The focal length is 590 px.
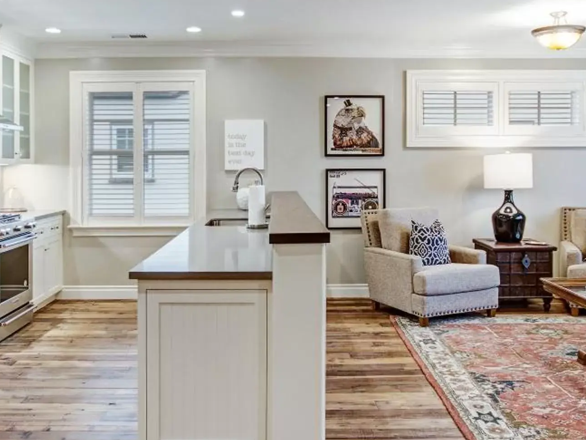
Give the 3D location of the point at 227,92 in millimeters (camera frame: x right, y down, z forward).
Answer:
(-682, -1314, 5960)

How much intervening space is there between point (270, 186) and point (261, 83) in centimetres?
106

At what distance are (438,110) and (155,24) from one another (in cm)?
298

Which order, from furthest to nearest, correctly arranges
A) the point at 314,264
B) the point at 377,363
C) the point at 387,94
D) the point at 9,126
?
1. the point at 387,94
2. the point at 9,126
3. the point at 377,363
4. the point at 314,264

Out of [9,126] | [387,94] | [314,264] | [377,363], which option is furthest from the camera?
[387,94]

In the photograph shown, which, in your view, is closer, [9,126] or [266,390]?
[266,390]

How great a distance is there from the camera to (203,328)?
8.47 feet

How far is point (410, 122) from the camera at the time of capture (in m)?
6.11

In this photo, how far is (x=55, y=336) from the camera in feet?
15.7

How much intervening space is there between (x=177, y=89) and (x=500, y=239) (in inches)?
140

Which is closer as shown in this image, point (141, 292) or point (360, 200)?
point (141, 292)

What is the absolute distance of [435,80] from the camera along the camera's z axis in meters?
6.11

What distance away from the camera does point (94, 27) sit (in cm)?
510

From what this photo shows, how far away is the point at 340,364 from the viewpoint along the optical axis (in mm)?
4164

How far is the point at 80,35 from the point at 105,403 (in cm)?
353

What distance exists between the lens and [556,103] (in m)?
6.20

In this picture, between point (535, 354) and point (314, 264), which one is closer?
point (314, 264)

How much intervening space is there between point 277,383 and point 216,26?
3.55 metres

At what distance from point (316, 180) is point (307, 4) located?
2.09 meters

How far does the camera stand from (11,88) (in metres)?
5.26

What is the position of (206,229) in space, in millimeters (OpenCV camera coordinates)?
(-601, 57, 4050)

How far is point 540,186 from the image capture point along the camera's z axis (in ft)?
20.5

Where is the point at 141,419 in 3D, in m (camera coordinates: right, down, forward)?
(-0.66, 0.86, 2.61)
